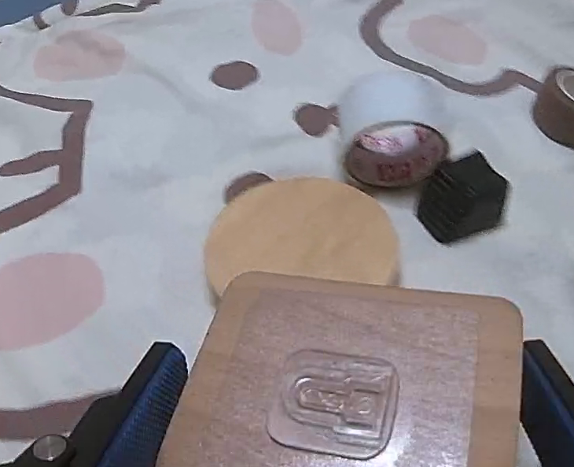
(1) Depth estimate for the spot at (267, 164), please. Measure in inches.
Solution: roughly 8.0 inches
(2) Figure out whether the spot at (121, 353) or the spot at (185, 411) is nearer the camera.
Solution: the spot at (185, 411)
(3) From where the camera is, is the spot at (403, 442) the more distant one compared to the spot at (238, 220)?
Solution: no
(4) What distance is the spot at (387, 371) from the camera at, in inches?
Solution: roughly 3.8 inches
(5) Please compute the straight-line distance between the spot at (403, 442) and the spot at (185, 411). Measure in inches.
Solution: roughly 1.9 inches
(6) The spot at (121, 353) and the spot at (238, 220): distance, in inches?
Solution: roughly 2.4 inches
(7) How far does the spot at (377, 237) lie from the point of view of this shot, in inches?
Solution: roughly 6.4 inches
